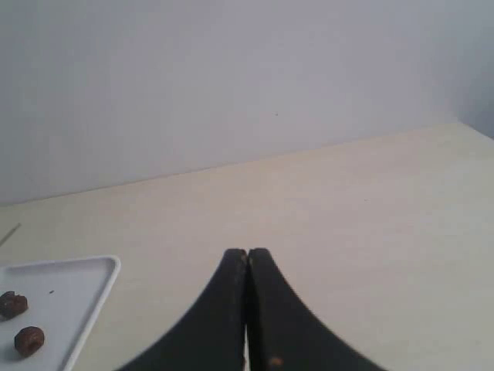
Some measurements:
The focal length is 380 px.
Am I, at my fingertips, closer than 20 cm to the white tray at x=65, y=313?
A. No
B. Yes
A. No
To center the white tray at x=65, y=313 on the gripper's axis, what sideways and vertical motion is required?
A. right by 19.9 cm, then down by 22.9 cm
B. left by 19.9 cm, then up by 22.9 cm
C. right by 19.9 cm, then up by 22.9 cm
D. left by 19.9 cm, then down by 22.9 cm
D. left by 19.9 cm, then down by 22.9 cm
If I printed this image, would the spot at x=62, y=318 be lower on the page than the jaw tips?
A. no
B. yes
B. yes
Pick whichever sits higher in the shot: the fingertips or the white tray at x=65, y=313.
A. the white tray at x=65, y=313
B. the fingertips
B. the fingertips
